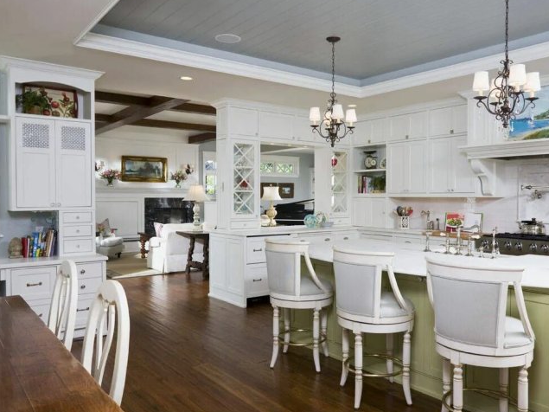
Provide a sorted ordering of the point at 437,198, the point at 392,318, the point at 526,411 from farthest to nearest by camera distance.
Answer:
1. the point at 437,198
2. the point at 392,318
3. the point at 526,411

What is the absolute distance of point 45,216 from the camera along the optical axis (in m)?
5.01

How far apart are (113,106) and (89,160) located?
4.00 meters

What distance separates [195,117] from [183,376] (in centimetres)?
686

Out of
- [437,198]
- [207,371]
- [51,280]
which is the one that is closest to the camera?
[207,371]

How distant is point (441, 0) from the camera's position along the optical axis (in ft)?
11.6

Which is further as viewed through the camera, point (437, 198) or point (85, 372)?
point (437, 198)

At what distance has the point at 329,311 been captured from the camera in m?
3.97

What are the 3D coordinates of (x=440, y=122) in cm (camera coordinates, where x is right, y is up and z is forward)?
(212, 107, 600)

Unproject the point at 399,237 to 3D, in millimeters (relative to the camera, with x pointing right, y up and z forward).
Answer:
(1710, -430, 6433)

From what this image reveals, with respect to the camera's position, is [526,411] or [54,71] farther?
[54,71]

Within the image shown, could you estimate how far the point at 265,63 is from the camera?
5.14 m

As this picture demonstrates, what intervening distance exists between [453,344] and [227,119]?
432 cm

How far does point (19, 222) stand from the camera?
193 inches

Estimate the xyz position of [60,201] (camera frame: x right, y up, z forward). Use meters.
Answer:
(-2.04, 0.05, 4.72)

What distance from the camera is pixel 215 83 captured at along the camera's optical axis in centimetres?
527

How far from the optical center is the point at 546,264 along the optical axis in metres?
3.03

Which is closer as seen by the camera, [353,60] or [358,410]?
[358,410]

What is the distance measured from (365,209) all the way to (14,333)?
18.6 ft

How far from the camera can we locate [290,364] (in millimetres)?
3833

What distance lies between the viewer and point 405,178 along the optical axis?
647 cm

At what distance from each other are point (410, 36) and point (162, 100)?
4.07 m

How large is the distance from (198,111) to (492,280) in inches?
261
